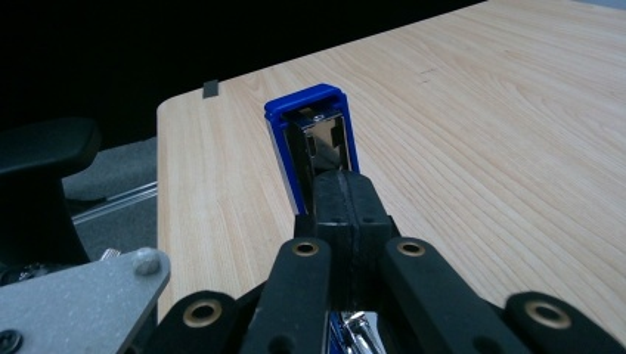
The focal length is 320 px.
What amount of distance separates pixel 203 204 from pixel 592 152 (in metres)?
0.31

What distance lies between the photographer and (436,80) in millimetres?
356

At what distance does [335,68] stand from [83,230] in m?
1.23

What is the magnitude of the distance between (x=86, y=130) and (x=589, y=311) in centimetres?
40.9

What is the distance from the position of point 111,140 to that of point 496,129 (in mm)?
1467

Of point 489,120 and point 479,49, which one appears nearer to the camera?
point 489,120

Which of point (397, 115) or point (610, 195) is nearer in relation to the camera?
point (610, 195)

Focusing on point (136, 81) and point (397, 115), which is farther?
point (136, 81)

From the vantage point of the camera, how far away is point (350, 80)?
387 millimetres

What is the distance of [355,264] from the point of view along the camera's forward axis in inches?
3.14

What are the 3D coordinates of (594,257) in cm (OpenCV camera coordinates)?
(16.0, 4.6, 18.0)

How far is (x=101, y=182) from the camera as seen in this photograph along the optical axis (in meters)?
1.42

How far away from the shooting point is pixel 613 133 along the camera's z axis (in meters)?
0.25

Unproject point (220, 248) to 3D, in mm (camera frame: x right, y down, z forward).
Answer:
(-65, 51, 229)

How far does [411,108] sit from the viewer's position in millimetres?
321

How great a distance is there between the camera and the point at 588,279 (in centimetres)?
17.2

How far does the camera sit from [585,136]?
25.3cm
